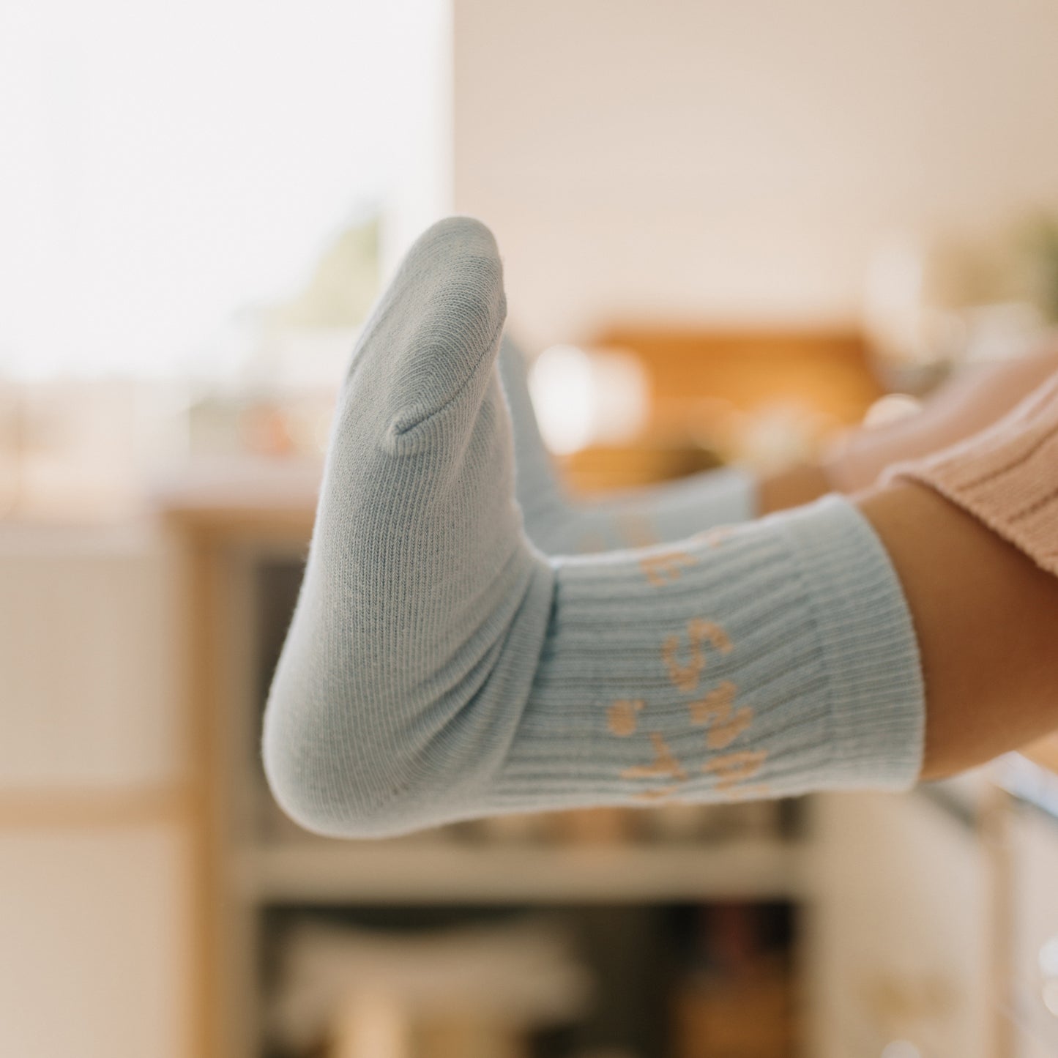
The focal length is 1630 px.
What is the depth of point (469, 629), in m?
0.373
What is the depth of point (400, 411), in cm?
34.9
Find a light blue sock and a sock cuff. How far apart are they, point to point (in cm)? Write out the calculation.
Light blue sock: pixel (565, 636), depth ≈ 37.8 cm
Sock cuff: pixel (861, 646), depth ≈ 36.3 cm
Gap in the image plane ≈ 6.6 cm
Depth gap = 37.8 − 36.3 = 1.5 cm
Straight-line distance = √(gap in the image plane² + depth gap²) = √(6.6² + 1.5²) = 6.8 cm
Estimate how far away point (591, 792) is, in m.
0.372
